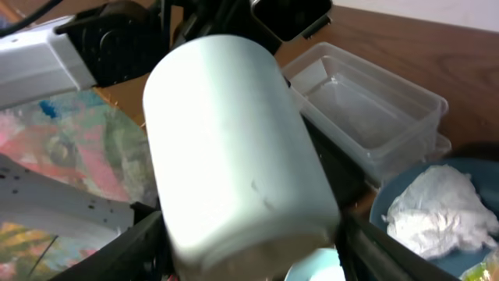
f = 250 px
Prompt: how far sideways is the blue plate seen at (482, 168) from the tool tip
A) left: 29.4 centimetres
B) right: 29.4 centimetres
Response: B

Prompt: How far away along the pointing direction is the blue plate seen at (482, 168) from the gripper fingertips?
A) 4.4 centimetres
B) 9.4 centimetres
C) 20.1 centimetres
D) 2.1 centimetres
Response: C

